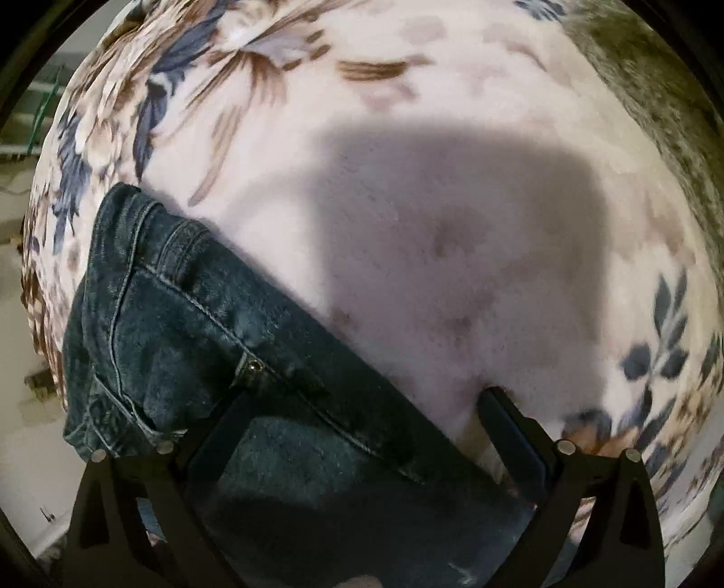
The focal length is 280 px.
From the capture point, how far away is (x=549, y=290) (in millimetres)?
77

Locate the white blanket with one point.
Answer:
[407,158]

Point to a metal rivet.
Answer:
(252, 367)

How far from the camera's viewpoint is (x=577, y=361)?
0.077 m
